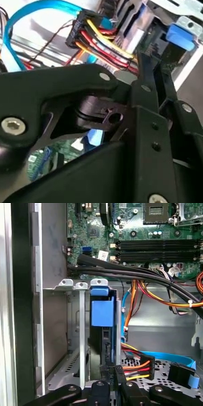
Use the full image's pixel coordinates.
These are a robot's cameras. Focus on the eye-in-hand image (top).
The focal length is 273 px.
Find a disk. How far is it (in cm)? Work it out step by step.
Pixel: (180, 37)
Endpoints: (167, 30), (195, 45)
Size in pixels = sqrt((195 - 167)**2 + (45 - 30)**2) = 32 px
True size ~ 1.9 cm
Distance = focal length * true size / size in pixels = 273 * 1.9 / 32 = 16.2 cm
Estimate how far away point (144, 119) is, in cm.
9.4
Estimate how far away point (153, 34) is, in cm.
16.8
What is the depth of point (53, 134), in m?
0.107
